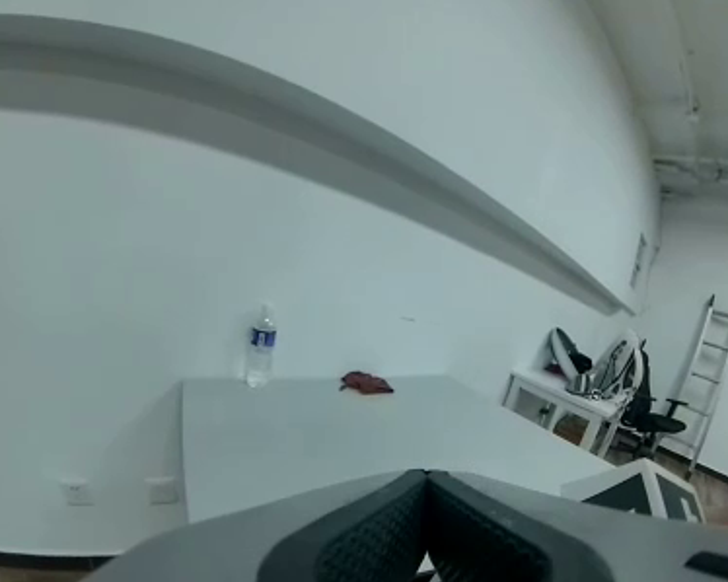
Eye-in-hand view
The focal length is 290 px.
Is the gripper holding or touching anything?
It doesn't appear to be holding anything.
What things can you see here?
bottle, reddish-brown cloth-like item, tables, office chair, ladder, wall sockets
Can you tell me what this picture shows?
A gripper faces a pale table against a white wall, with a few items on the table and more furniture and a ladder off to the right.
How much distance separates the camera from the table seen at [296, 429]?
around 581mm
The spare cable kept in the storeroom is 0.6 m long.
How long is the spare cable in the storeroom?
The spare cable is 0.6 m long.
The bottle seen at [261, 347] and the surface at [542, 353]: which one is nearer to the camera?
the bottle seen at [261, 347]
